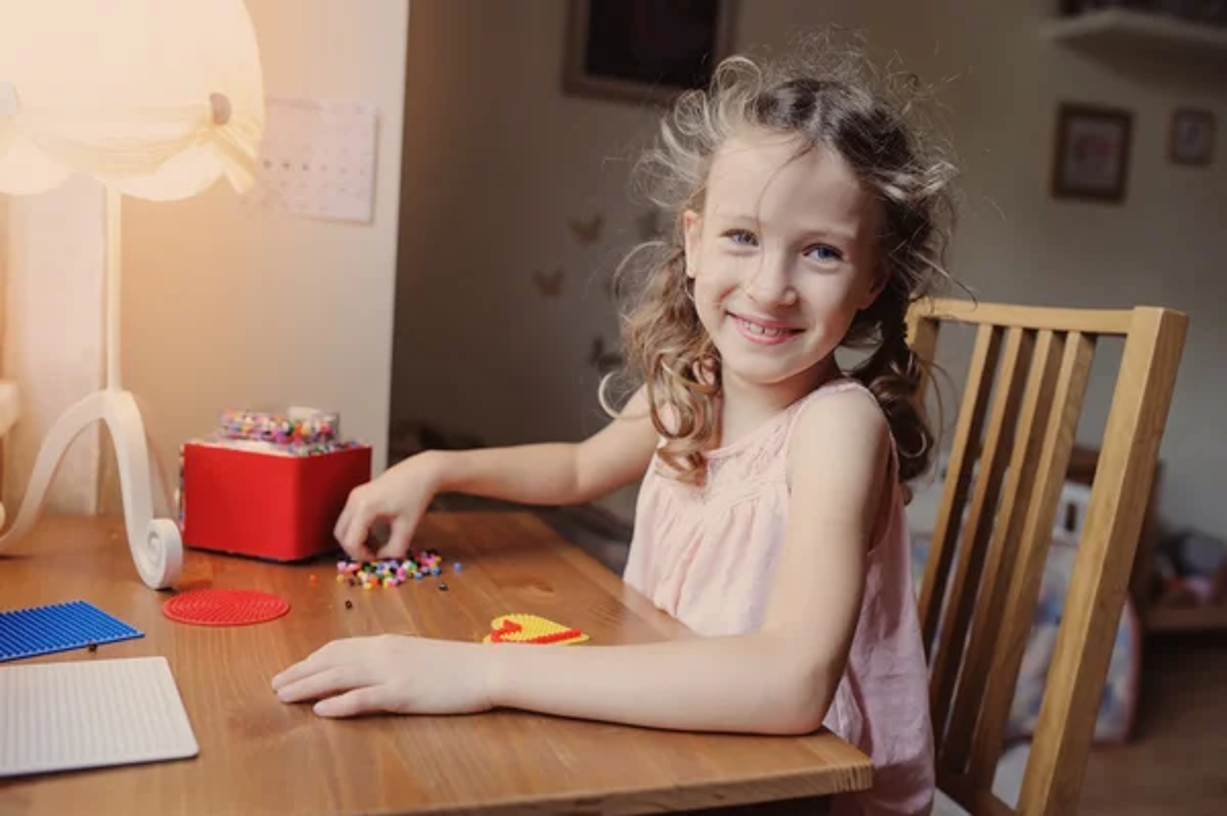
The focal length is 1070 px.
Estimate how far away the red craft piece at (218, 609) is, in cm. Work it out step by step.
Edge pixels: (162, 606), (289, 606)
True span ≈ 9.7 cm
Apparent span = 289 - 162 = 127 px
Depth = focal length · true span / apparent span = 1070 · 9.7 / 127 = 81.7 cm
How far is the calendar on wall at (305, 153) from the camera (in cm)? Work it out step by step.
Edge pixels: (260, 160), (377, 160)
True span ≈ 14.3 cm
Apparent span = 377 - 260 = 117 px
Depth = focal length · true span / apparent span = 1070 · 14.3 / 117 = 130.8 cm
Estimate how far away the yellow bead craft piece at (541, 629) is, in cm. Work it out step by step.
Edge pixels: (485, 635), (588, 638)
True span ≈ 7.6 cm
Apparent span = √((588 - 485)² + (638 - 635)²) = 103 px
Depth = focal length · true span / apparent span = 1070 · 7.6 / 103 = 79.0 cm
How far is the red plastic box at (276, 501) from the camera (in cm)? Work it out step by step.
Edge pixels: (181, 472), (371, 475)
True span ≈ 17.2 cm
Apparent span = √((371 - 181)² + (475 - 472)²) = 190 px
Depth = focal length · true span / apparent span = 1070 · 17.2 / 190 = 96.9 cm
